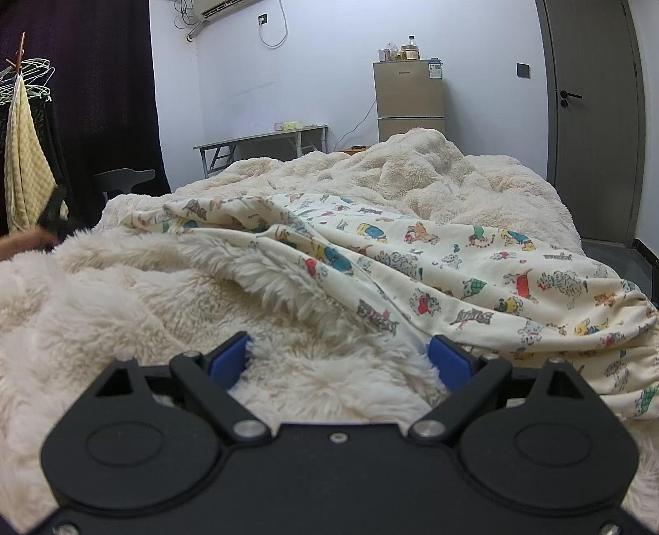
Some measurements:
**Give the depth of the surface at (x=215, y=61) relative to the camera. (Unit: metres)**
2.155 metres

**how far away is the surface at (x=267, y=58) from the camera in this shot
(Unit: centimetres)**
200.1 centimetres

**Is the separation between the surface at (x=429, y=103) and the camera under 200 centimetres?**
yep

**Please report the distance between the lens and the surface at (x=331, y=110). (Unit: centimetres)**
201.6 centimetres

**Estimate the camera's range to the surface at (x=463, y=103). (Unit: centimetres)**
164.8 centimetres

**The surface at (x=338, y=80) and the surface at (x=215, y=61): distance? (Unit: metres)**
1.272 metres

